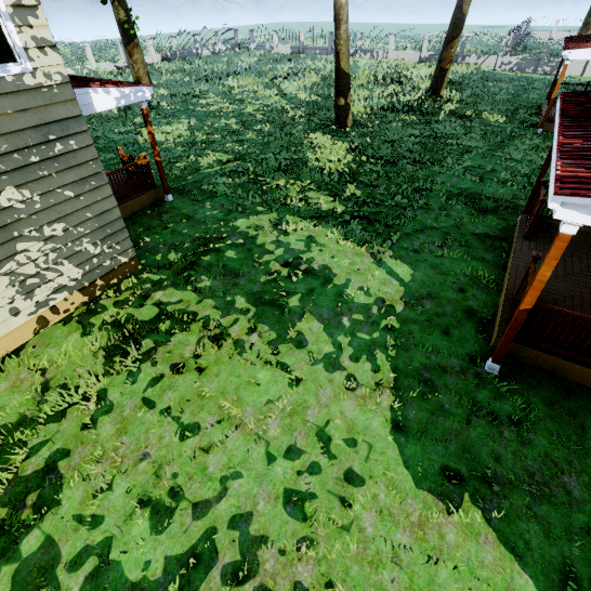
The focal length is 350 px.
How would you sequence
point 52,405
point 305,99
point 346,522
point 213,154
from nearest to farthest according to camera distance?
point 346,522 < point 52,405 < point 213,154 < point 305,99

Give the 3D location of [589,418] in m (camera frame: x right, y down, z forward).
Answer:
(4.42, 1.84, 5.18)

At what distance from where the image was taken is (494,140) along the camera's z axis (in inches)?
566

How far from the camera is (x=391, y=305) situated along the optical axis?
712 cm

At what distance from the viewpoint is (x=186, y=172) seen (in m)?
12.5

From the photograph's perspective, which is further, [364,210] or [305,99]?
[305,99]

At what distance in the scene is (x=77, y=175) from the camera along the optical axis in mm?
6351

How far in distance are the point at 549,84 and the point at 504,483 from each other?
29.3 meters

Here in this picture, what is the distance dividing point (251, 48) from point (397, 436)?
45.9 metres

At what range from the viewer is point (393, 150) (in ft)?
45.4

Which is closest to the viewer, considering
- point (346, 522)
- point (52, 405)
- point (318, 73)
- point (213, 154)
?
point (346, 522)

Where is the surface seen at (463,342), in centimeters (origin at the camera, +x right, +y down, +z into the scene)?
(310, 85, 634)

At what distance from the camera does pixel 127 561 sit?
4091mm

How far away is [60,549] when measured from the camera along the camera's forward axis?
4198 mm

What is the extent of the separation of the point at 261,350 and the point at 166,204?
22.4 ft

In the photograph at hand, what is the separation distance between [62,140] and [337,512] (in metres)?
7.19

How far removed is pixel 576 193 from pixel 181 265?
744 centimetres

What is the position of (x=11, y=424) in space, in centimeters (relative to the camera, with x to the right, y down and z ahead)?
(-428, 194, 538)

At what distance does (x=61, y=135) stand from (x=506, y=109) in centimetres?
2149

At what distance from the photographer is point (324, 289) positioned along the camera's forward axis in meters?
7.55

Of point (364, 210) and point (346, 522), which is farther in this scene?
point (364, 210)

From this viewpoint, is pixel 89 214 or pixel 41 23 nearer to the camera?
pixel 41 23

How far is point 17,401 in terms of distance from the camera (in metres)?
5.69
